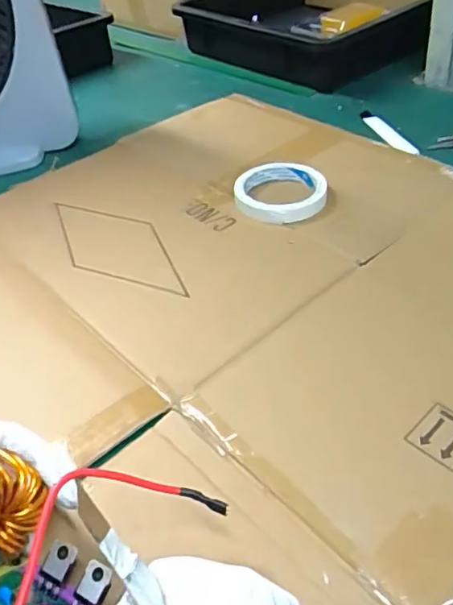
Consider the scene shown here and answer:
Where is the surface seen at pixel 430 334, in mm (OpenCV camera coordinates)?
(156, 25, 408)

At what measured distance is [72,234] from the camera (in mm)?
567

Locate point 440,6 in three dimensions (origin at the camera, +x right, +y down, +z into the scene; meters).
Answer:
(0.278, -0.384, 0.698)

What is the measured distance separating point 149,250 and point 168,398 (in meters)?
0.18

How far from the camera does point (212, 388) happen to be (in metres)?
0.40

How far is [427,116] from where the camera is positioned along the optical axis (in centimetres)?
75.1

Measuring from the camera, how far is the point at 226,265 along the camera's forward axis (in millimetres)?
507

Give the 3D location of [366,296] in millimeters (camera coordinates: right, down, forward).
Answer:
(117, -5, 449)

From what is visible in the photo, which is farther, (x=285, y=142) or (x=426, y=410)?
(x=285, y=142)

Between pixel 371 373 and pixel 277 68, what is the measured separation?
617mm

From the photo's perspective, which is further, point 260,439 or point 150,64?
point 150,64

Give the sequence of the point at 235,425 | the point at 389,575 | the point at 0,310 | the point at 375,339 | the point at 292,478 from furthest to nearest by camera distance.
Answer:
the point at 0,310 → the point at 375,339 → the point at 235,425 → the point at 292,478 → the point at 389,575

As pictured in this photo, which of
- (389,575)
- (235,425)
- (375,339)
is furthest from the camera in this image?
(375,339)

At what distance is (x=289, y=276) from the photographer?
482 mm

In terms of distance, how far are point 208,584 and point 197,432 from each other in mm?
163

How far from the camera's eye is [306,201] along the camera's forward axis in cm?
53.9

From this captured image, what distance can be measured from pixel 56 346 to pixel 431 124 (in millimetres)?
584

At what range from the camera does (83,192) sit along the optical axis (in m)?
0.63

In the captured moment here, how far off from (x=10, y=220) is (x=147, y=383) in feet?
0.99

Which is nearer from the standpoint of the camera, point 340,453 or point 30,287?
point 340,453

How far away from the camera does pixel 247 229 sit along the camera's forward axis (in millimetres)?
542

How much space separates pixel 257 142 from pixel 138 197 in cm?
17.6

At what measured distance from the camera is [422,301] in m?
0.43
